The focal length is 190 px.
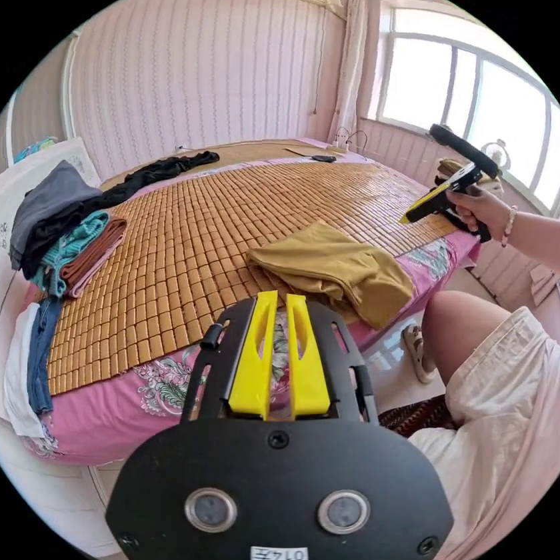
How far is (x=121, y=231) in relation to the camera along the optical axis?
50.8cm

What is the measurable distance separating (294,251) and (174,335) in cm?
30.6

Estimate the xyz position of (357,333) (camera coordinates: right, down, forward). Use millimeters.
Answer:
(160, 109, 356)

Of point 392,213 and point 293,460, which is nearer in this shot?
point 293,460

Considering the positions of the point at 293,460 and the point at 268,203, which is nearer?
the point at 293,460

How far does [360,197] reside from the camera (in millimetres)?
782

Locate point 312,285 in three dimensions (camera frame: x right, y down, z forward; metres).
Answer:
(0.062, 0.009, 0.358)

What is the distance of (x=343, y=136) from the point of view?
1997 millimetres

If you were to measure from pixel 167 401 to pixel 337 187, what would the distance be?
999 mm

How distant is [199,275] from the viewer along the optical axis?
41.7 cm

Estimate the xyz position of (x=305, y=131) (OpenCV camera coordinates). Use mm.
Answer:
(318, -1997, 2064)

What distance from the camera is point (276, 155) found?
4.186 ft

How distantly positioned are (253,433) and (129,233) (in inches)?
31.38

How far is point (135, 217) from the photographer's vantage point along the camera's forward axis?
0.646 m

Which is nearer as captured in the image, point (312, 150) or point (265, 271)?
point (265, 271)

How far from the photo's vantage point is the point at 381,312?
35.3 cm

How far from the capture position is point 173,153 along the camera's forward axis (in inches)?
63.40

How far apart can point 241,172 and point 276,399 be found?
3.546ft

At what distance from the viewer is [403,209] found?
28.85 inches

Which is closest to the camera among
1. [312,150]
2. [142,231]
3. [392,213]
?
[142,231]

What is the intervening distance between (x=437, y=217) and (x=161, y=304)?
118.3cm

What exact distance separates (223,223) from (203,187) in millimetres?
417

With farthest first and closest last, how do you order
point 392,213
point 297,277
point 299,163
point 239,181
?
point 299,163 → point 239,181 → point 392,213 → point 297,277
